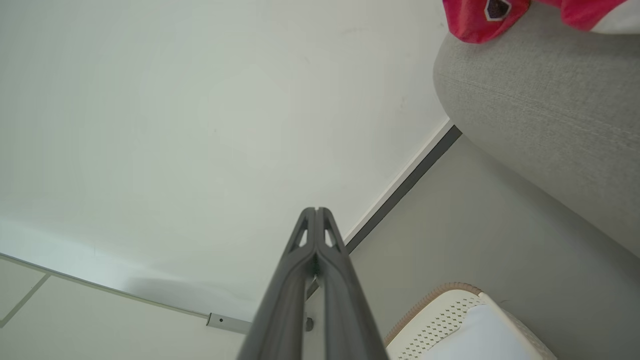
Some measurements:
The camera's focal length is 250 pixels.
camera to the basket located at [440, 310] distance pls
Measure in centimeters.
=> 44.1cm.
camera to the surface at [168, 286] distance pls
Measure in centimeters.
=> 101.2cm.
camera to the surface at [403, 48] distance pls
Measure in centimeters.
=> 56.9cm.
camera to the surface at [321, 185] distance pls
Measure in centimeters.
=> 77.1cm.
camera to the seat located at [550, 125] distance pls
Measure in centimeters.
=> 20.1cm.
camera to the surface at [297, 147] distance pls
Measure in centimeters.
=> 69.6cm.
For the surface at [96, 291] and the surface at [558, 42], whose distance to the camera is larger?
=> The surface at [96, 291], by depth.
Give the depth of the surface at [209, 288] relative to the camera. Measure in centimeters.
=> Somewhere near 102.9cm.
